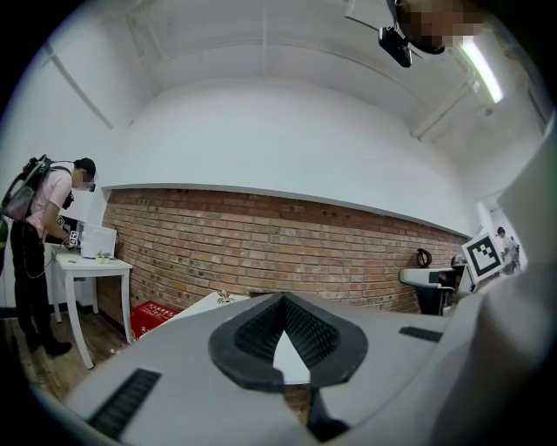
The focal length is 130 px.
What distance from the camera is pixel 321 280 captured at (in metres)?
0.82

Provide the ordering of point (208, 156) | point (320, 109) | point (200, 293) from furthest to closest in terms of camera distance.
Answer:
point (320, 109) > point (208, 156) > point (200, 293)

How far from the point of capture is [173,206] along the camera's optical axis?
2.838 ft

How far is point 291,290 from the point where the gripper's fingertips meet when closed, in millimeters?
789

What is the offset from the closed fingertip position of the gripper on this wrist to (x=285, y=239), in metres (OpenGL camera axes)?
(0.035, -0.048, -0.764)

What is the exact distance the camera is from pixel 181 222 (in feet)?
2.77

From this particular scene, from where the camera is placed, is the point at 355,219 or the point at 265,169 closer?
the point at 265,169

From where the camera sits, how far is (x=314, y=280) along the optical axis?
82.3 centimetres

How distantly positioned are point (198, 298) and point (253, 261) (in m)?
0.46

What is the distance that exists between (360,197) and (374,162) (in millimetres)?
435

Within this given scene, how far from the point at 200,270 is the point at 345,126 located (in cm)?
170.7

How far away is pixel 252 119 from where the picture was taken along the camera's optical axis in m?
0.93

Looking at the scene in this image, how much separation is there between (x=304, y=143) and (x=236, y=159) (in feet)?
1.71

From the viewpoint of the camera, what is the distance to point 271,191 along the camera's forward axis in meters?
0.81

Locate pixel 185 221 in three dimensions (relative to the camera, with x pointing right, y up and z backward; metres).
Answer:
(-0.691, 0.018, -0.848)

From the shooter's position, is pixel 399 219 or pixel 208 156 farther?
pixel 399 219

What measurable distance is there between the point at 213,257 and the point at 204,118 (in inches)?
47.92

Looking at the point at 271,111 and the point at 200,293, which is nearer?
the point at 200,293

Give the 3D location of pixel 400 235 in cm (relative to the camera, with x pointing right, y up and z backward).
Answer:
(111.7, -10.6, -95.3)

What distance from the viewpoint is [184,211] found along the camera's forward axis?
86.4 cm

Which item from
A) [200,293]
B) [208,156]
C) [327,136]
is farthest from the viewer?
[327,136]

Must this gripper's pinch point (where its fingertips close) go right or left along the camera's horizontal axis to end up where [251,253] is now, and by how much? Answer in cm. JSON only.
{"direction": "left", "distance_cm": 18.8}

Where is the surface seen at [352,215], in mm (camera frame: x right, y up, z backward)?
(577, 67, -953)

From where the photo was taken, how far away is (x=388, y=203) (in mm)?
854

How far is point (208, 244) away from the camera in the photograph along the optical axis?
32.52 inches

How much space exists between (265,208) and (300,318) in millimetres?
861

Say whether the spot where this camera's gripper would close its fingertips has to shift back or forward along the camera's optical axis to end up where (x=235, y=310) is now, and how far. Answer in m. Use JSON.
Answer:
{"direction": "back", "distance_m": 0.030}
